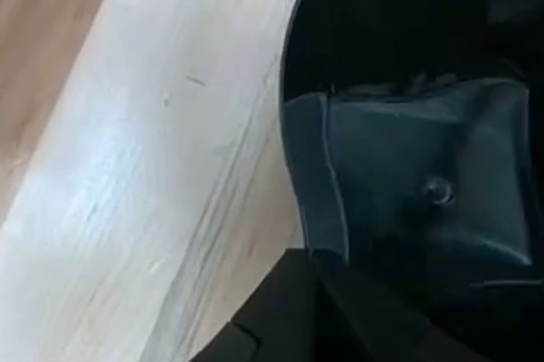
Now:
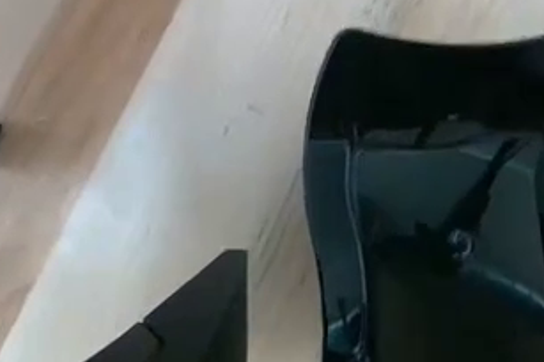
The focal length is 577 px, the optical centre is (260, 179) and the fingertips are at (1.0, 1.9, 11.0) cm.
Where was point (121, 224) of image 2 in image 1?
[67, 201]
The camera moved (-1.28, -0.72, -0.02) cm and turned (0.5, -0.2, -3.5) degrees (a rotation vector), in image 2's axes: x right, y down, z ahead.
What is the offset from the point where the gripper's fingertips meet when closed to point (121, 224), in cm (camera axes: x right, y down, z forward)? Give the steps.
Match in image 1: (67, 201)
Lens distortion: small
Corrected for the turn = (67, 201) rotated by (-0.5, 0.2, 3.5) degrees = (68, 194)
Disparity in x = 68 - 121 = -53 px
Pixels from centre = 68 - 260 = -192 px
Depth = (focal length * move right - pixels from centre * move ahead) / disparity = (577 * (-1.28) - (-192) * (-0.02)) / (-53) = (-738.56 - 3.84) / (-53) = -742.4 / (-53) = 14.0 cm
Right of the camera = (x - centre x) * depth / focal length = (121 - 260) * 14.0 / 577 = -3.4 cm
Down from the camera = (y - centre y) * depth / focal length = (224 - 179) * 14.0 / 577 = 1.1 cm
Offset = (right, down, depth) - fingertips = (-3.4, 1.1, 14.0) - (1.0, 1.9, 11.0) = (-4.4, -0.8, 3.0) cm
Between the fingers? no
